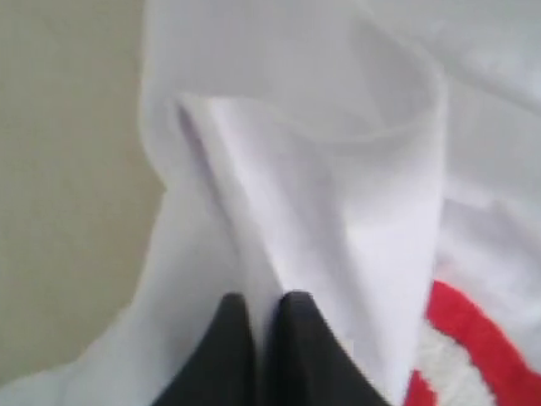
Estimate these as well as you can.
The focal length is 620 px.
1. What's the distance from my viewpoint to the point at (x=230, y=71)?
17.9 centimeters
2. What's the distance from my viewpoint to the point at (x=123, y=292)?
18.0 centimeters
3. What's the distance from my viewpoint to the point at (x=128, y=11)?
19.2 centimeters
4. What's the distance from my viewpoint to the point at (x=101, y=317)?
18.0 centimeters
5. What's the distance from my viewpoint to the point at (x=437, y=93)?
16.5 centimeters
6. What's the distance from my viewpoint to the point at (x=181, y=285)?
16.5 centimeters
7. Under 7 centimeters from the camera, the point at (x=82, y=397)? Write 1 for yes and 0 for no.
0
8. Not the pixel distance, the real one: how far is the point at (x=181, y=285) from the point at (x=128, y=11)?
8.9 centimeters
